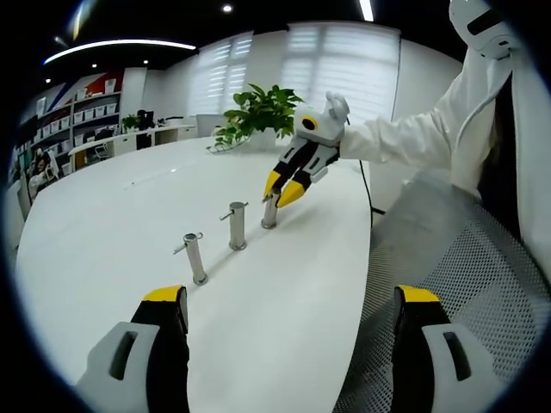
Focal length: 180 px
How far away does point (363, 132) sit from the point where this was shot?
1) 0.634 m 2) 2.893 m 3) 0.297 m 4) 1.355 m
3
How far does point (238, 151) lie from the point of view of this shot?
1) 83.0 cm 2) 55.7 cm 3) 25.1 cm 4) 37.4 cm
1
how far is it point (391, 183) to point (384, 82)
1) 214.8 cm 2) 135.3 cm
2
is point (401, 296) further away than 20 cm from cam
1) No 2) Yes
1
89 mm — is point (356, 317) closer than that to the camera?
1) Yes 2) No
2
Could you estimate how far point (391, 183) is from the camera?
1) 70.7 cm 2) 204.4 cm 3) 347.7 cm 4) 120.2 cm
2
